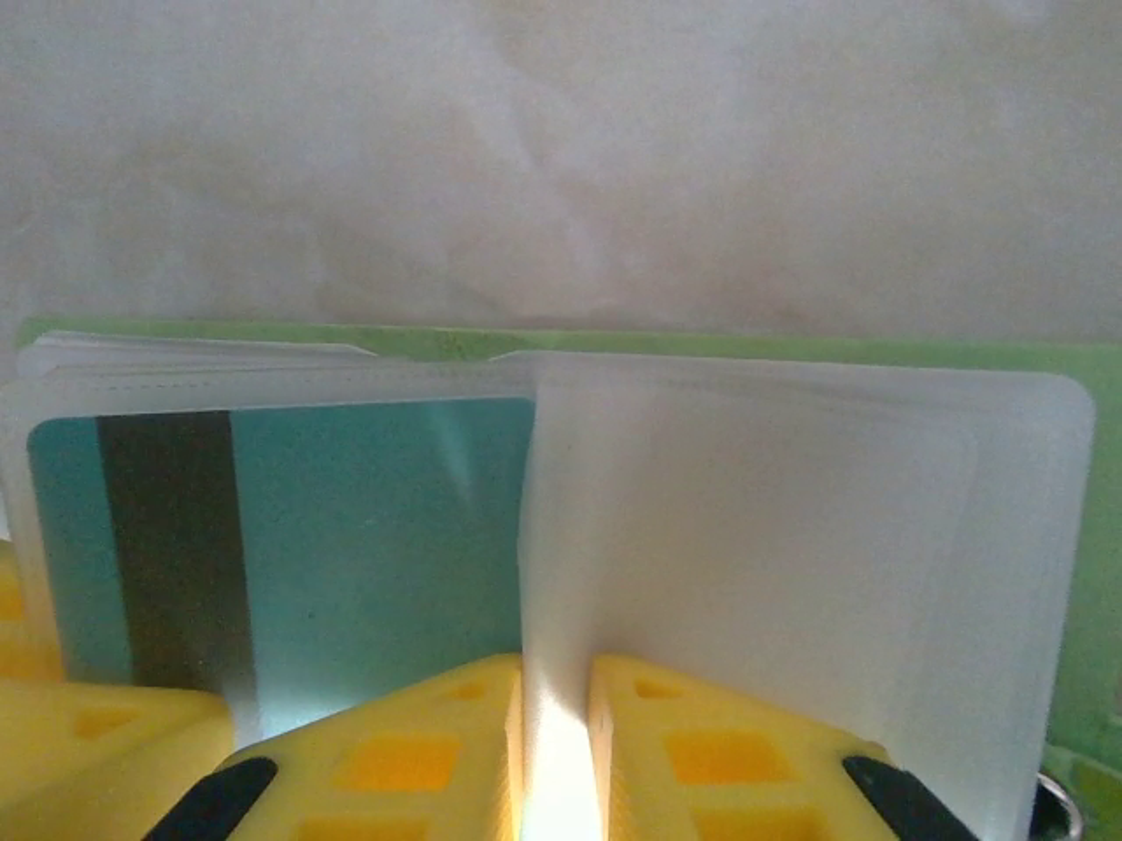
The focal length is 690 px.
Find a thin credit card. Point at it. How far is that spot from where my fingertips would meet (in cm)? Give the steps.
Where the fingertips would meet: at (566, 688), depth ≈ 9.3 cm
Thin credit card: at (302, 561), depth ≈ 8.8 cm
Forward = object depth - fingertip depth = 8.8 - 9.3 = -0.5 cm
Right of the fingertips ≈ -3.4 cm
Down from the fingertips ≈ -1.8 cm
Straight-line distance = √(forward² + right² + down²) = √((-0.5)² + (-3.4)² + (-1.8)²) = 3.9 cm
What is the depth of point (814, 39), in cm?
7.0
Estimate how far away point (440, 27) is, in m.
0.083
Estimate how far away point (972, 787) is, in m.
0.076
